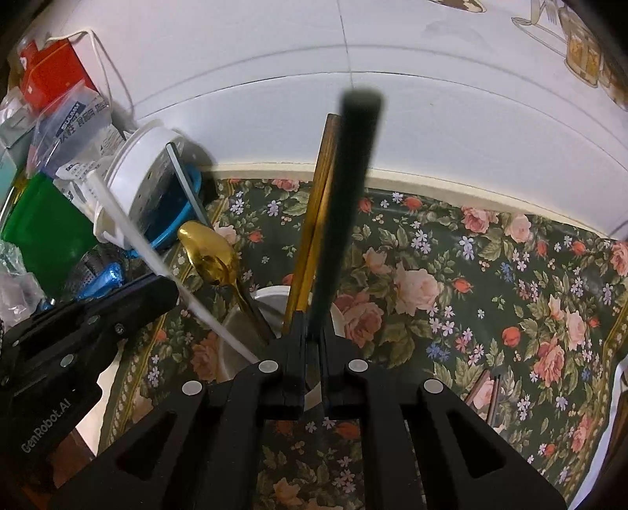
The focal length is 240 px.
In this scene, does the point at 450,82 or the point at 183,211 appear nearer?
the point at 450,82

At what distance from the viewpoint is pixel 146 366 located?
25.5cm

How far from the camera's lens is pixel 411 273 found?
0.247 meters

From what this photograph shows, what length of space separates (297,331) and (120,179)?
256 mm

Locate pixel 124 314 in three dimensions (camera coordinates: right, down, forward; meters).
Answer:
(-0.079, 0.024, 0.081)

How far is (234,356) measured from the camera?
15.8cm

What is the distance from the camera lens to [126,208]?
214mm

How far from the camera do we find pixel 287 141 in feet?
0.928

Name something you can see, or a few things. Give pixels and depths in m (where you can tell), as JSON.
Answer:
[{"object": "gold spoon", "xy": [208, 251], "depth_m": 0.139}, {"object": "white cup", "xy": [271, 294], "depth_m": 0.172}, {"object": "red box", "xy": [51, 74]}, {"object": "dark green utensil handle", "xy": [345, 204]}]

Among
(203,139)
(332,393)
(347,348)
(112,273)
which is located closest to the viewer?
(332,393)

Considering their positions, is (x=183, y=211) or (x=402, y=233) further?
(x=183, y=211)

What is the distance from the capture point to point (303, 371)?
0.259ft

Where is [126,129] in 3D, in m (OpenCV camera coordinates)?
(-0.331, -0.239, 0.304)

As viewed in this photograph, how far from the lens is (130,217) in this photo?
228 millimetres

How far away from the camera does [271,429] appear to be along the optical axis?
198 millimetres

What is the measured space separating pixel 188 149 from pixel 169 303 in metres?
0.336

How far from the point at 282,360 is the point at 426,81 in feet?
0.802

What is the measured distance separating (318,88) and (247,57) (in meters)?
0.085
